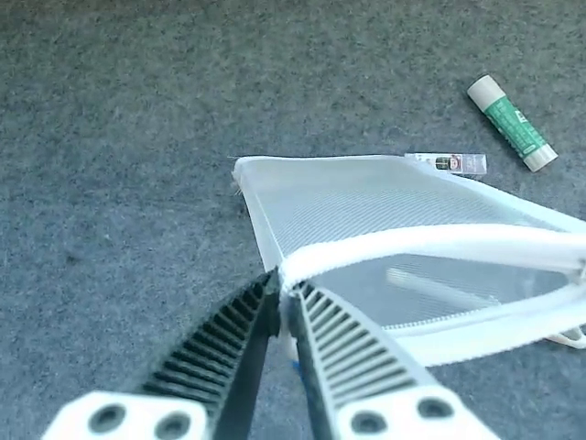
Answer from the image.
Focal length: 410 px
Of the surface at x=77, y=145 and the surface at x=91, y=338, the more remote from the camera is the surface at x=77, y=145.
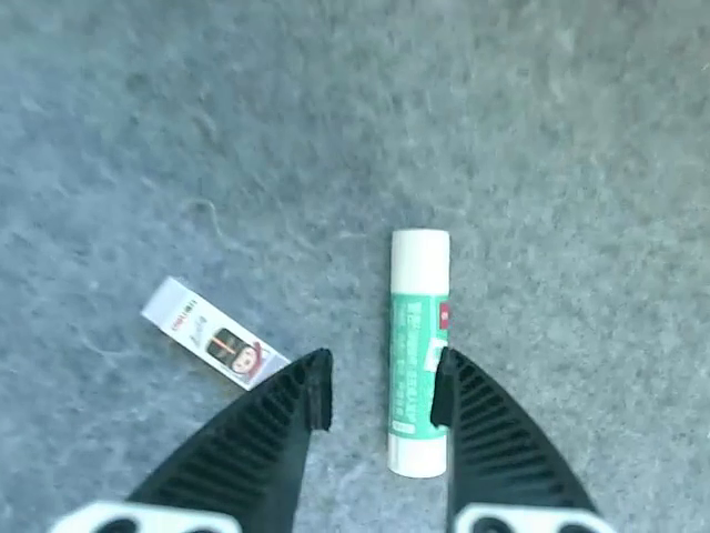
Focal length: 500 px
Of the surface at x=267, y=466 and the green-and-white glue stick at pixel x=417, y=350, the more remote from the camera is the green-and-white glue stick at pixel x=417, y=350.
